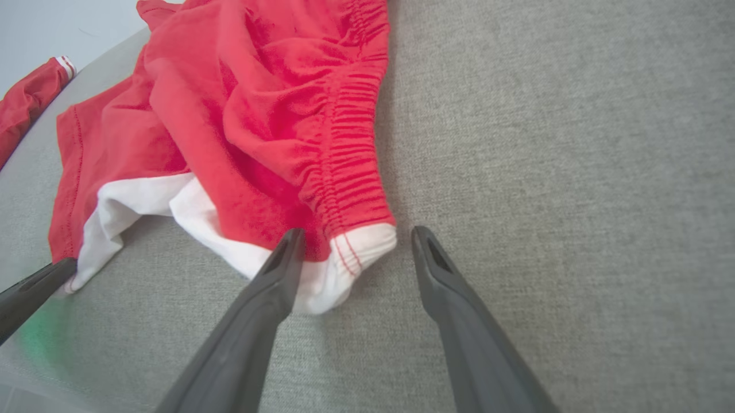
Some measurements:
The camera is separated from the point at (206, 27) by 175 mm.
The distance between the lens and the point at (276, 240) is 120 mm.
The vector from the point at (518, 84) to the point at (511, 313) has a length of 86 mm.
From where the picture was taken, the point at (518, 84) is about 108 mm away.
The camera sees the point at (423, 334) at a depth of 98 mm.
